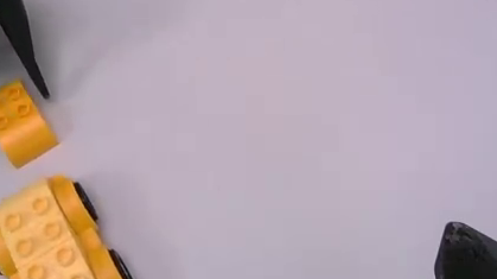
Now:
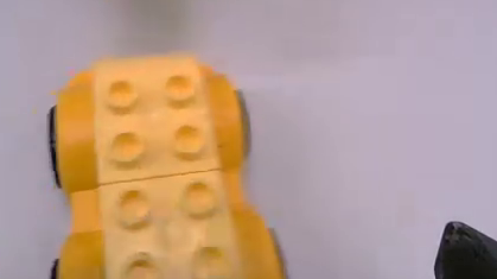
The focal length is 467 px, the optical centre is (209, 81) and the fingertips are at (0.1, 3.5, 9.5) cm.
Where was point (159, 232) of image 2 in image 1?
out of view
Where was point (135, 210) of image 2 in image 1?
[36, 274]
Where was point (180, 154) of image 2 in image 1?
[50, 238]
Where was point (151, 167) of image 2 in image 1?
[38, 251]
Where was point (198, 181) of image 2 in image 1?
[62, 247]
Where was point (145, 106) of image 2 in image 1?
[25, 221]
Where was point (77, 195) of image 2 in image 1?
[11, 276]
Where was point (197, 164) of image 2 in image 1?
[59, 239]
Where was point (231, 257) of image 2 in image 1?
[87, 275]
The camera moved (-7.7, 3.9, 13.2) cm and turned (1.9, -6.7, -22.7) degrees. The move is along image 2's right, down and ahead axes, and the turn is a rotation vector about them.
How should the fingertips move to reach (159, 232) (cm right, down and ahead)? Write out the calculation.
Match in image 1: out of view, so can't triangulate
Estimated depth: about 11.4 cm
Right of the camera = (x - centre x) * depth / focal length = (159 - 209) * 11.4 / 467 = -1.2 cm
Down from the camera = (y - centre y) * depth / focal length = (232 - 81) * 11.4 / 467 = 3.7 cm
Offset = (right, down, depth) - fingertips = (-1.2, 3.7, 11.4) - (0.1, 3.5, 9.5) = (-1.3, 0.2, 1.9) cm
Between the fingers? no
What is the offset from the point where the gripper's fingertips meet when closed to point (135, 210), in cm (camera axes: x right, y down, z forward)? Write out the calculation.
Match in image 1: (36, 274)
Lens distortion: small
With the camera's turn undone = (36, 274) rotated by (-1.9, 6.7, 22.7) degrees = (32, 214)
Parallax in x = 32 - 135 = -103 px
Pixels from centre = 32 - 209 = -177 px
Depth = (focal length * move right - pixels from centre * move ahead) / parallax = (467 * (-7.7) - (-177) * 13.2) / (-103) = (-3595.9 - (-2336.4)) / (-103) = -1259.5 / (-103) = 12.2 cm
Right of the camera = (x - centre x) * depth / focal length = (135 - 209) * 12.2 / 467 = -1.9 cm
Down from the camera = (y - centre y) * depth / focal length = (210 - 81) * 12.2 / 467 = 3.4 cm
Offset = (right, down, depth) - fingertips = (-1.9, 3.4, 12.2) - (0.1, 3.5, 9.5) = (-2.0, -0.1, 2.7) cm
Between the fingers? no
